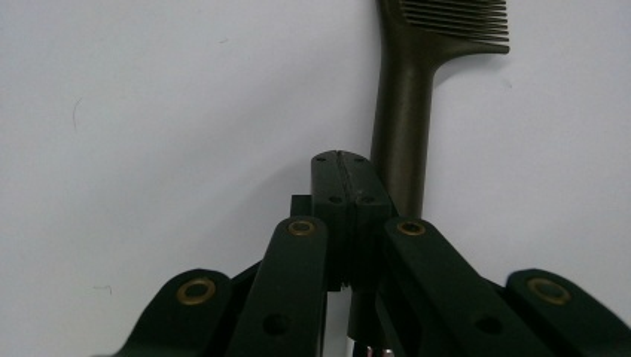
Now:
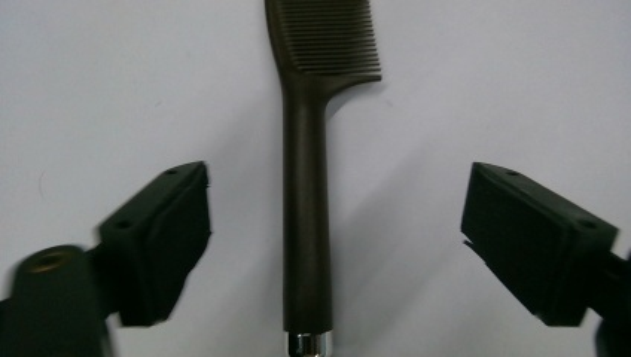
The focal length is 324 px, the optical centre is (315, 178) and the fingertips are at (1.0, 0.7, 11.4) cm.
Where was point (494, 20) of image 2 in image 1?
out of view
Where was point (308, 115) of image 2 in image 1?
[415, 78]
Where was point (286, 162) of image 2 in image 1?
[380, 131]
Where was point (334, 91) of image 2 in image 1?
[449, 55]
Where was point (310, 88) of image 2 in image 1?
[420, 47]
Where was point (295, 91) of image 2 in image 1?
[402, 47]
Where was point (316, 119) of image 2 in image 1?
[424, 84]
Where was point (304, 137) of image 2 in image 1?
[407, 104]
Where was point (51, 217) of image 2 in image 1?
[82, 153]
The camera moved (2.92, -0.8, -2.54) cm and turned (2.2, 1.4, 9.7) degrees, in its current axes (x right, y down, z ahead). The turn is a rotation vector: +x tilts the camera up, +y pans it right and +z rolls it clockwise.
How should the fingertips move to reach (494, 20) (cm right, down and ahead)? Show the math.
In image 1: out of view, so can't triangulate
Depth ≈ 15.1 cm
Right of the camera = (x − centre x) × depth / focal length = (494 − 315) × 15.1 / 324 = 8.3 cm
Down from the camera = (y − centre y) × depth / focal length = (20 − 178) × 15.1 / 324 = -7.4 cm
Offset = (right, down, depth) − fingertips = (8.3, -7.4, 15.1) − (1.0, 0.7, 11.4) = (7.3, -8.1, 3.7) cm
Between the fingers? no
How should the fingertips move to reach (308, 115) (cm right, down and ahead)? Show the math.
In image 1: (415, 78)
Lens distortion: small
Corrected for the turn = (415, 78) rotated by (-2.2, -1.4, -9.7) degrees = (388, 78)
Parallax in x = 388 − 308 = 80 px
Pixels from centre = 388 − 315 = 73 px
Depth = (focal length × move right − pixels from centre × move ahead) / parallax = (324 × 2.92 − 73 × (-2.54)) / 80 = (946.08 − (-185.42)) / 80 = 1131.5 / 80 = 14.1 cm
Right of the camera = (x − centre x) × depth / focal length = (308 − 315) × 14.1 / 324 = -0.3 cm
Down from the camera = (y − centre y) × depth / focal length = (115 − 178) × 14.1 / 324 = -2.7 cm
Offset = (right, down, depth) − fingertips = (-0.3, -2.7, 14.1) − (1.0, 0.7, 11.4) = (-1.3, -3.4, 2.7) cm
Between the fingers? no
